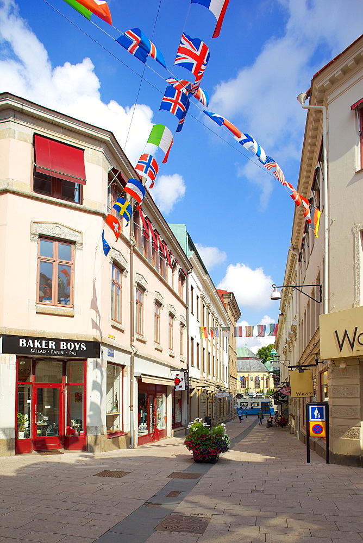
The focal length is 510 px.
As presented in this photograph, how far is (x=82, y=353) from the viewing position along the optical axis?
1603 centimetres

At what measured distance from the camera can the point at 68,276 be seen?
16.3 m

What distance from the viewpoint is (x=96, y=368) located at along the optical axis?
53.5ft

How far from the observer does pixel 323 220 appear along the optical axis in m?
16.0

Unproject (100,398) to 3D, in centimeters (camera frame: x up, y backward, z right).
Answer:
(-405, -1636, -258)

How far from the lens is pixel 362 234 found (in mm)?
14102

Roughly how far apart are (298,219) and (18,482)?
1957 centimetres

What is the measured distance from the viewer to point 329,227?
15.0 m

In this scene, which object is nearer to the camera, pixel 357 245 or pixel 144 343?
pixel 357 245

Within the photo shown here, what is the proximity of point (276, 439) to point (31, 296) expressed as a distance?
18.6 metres

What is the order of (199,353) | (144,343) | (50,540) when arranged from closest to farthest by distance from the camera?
1. (50,540)
2. (144,343)
3. (199,353)

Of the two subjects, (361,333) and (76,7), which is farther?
(361,333)

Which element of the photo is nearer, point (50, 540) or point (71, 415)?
point (50, 540)

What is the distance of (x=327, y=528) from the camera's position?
7.30m

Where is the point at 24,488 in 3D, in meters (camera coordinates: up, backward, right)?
(-4.15, -9.77, -3.00)

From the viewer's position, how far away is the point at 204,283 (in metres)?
43.0

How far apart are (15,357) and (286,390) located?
2293 cm

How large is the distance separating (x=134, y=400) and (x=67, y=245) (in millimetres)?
7248

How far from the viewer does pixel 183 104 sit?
35.0 feet

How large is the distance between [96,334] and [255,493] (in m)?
8.28

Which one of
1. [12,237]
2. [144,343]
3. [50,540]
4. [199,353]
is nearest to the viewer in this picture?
[50,540]

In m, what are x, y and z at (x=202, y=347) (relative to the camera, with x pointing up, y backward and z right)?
(-6.08, -41.09, 1.72)

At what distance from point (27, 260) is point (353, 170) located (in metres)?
9.88
